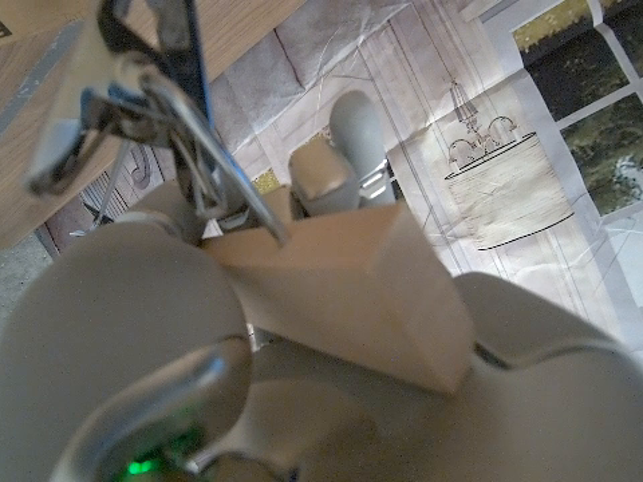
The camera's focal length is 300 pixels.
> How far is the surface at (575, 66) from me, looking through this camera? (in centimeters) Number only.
41.2
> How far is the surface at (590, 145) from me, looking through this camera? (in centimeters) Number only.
41.2
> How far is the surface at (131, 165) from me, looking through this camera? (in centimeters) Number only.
64.0
